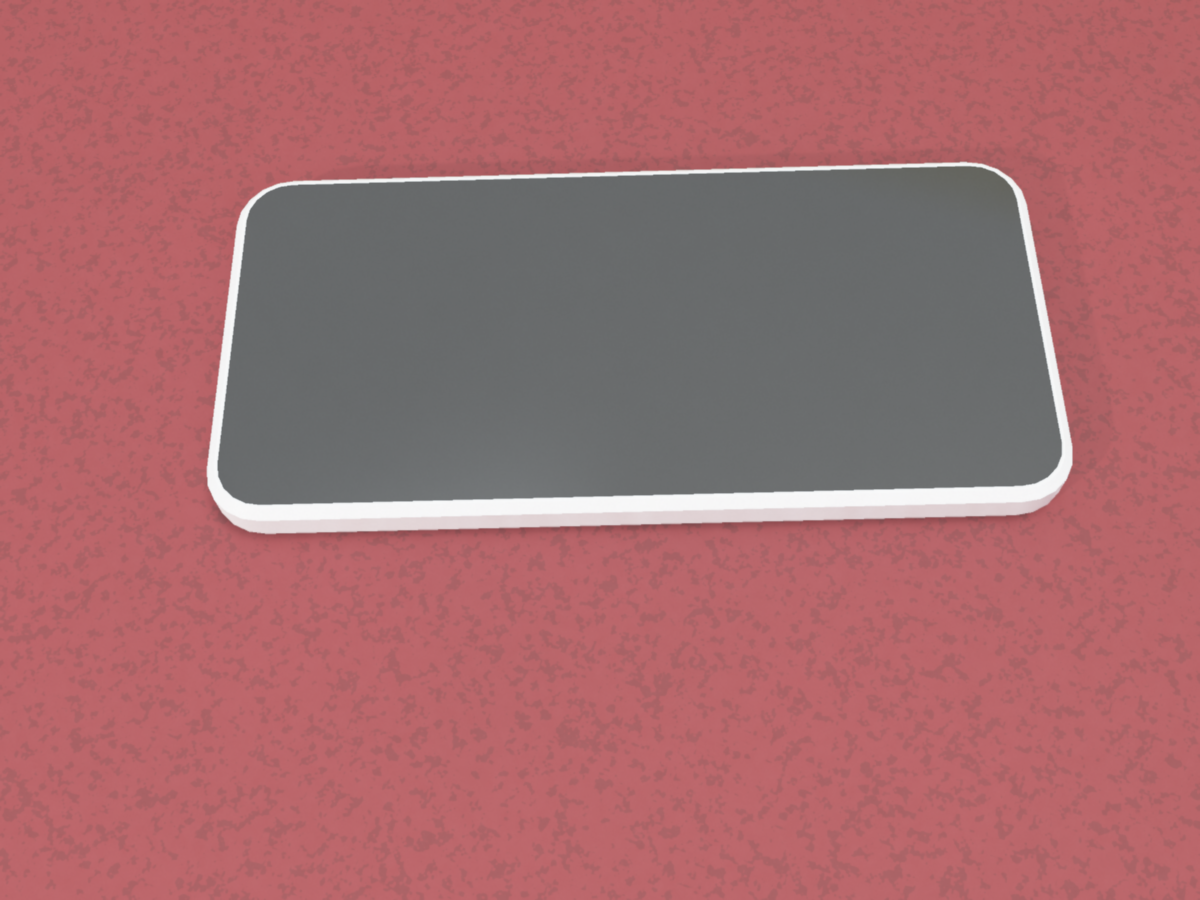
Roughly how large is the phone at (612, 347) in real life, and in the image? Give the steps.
True size ≈ 14.1 cm
Edges: (221, 357), (1050, 337)
Size in the image = √((1050 − 221)² + (357 − 337)²) = 829 px
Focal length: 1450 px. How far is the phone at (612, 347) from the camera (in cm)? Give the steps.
Distance = focal length × true size / size in the image = 1450 × 14.1 / 829 = 24.7 cm
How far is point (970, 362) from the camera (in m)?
0.243
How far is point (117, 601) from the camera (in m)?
0.236
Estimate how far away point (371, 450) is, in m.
0.238
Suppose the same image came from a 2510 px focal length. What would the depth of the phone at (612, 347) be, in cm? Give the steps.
Distance = focal length × true size / size in the image = 2510 × 14.1 / 829 = 42.7 cm
